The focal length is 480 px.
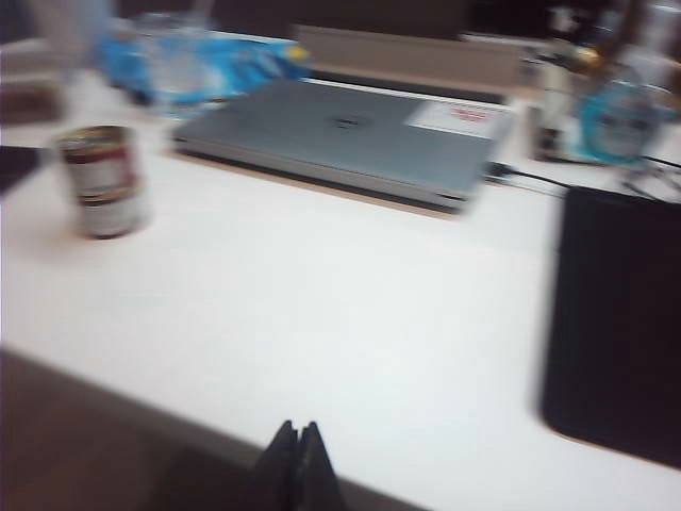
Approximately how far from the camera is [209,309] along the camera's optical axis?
1.047ft

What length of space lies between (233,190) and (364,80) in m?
0.405

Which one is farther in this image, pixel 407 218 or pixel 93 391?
pixel 407 218

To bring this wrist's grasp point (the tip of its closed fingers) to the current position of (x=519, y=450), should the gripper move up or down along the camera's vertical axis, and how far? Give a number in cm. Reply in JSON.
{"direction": "down", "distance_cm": 6.0}

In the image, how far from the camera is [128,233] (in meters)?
0.389

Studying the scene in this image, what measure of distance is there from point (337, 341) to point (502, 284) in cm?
13.0

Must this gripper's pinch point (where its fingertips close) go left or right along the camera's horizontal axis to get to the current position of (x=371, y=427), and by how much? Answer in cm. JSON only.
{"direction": "right", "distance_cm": 2.2}

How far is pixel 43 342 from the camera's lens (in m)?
0.293

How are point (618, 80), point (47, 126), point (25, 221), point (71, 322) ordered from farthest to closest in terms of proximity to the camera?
point (47, 126) → point (618, 80) → point (25, 221) → point (71, 322)

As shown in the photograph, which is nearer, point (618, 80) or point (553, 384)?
point (553, 384)

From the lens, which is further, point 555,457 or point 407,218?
point 407,218

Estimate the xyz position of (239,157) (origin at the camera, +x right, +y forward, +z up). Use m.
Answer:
(-0.106, 0.483, 0.097)

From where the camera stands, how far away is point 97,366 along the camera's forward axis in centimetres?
27.9

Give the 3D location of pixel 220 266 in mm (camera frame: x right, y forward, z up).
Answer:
(-93, 356, -9)

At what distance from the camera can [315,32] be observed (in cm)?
79.2

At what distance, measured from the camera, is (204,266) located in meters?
0.356

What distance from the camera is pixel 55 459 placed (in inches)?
41.80

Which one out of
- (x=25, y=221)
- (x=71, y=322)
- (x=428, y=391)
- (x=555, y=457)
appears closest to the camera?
(x=555, y=457)

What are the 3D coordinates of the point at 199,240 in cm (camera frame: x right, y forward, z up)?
(-11.7, 38.4, 1.1)

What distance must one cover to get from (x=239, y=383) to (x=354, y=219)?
0.614ft

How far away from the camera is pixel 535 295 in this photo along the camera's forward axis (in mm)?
336

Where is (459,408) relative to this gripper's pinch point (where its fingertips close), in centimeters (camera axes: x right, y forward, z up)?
(6.9, 16.4, -4.5)

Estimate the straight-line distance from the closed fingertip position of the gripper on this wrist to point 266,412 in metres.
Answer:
0.169

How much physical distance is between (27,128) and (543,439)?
0.616 metres

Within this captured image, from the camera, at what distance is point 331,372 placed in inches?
10.94

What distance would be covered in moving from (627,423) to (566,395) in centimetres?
3.0

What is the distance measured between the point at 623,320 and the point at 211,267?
0.923 feet
